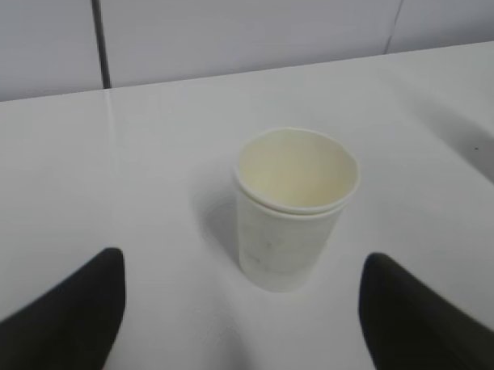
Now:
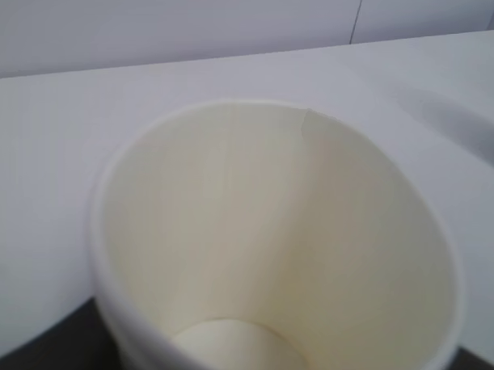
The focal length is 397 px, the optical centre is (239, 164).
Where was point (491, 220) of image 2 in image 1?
[440, 189]
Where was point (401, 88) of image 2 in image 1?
[413, 95]
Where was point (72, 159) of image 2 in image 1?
[191, 140]
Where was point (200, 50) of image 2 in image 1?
[266, 63]
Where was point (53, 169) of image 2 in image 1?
[183, 145]
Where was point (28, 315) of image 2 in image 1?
[184, 212]
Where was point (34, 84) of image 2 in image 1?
[162, 90]
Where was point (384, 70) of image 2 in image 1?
[404, 79]
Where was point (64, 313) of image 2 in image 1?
[199, 213]
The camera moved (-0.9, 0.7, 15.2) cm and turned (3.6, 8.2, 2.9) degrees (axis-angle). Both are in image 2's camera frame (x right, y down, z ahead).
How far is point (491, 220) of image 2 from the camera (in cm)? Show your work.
Match in image 1: (440, 189)
Lens distortion: small
With the camera's turn undone = (440, 189) rotated by (-3.6, -8.2, -2.9) degrees = (375, 204)
Disparity in x = 375 − 491 = -116 px
Pixels from centre = 375 − 239 = 136 px
Depth = (focal length × move right − pixels from centre × move ahead) / disparity = (397 × (-0.9) − 136 × 15.2) / (-116) = (-357.3 − 2067.2) / (-116) = -2424.5 / (-116) = 20.9 cm
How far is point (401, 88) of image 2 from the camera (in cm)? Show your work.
Match in image 1: (413, 95)
Lens distortion: small
With the camera's turn undone = (413, 95) rotated by (-3.6, -8.2, -2.9) degrees = (345, 116)
Disparity in x = 345 − 401 = -56 px
Pixels from centre = 345 − 239 = 106 px
Depth = (focal length × move right − pixels from centre × move ahead) / disparity = (397 × (-0.9) − 106 × 15.2) / (-56) = (-357.3 − 1611.2) / (-56) = -1968.5 / (-56) = 35.2 cm
